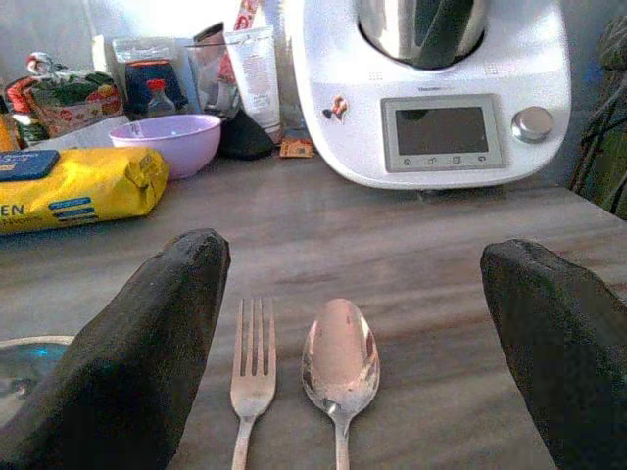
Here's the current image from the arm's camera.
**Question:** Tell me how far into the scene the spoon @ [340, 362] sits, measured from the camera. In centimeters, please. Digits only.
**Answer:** 19.8

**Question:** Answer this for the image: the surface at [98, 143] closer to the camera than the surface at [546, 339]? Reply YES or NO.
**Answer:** NO

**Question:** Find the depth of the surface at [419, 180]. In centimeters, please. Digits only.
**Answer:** 39.0

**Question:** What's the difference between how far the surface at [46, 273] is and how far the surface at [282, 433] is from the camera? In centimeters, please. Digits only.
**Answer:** 13.7

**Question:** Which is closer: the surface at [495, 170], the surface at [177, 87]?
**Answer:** surface at [495, 170]

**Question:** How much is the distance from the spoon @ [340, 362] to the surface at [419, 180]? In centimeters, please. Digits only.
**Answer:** 24.1

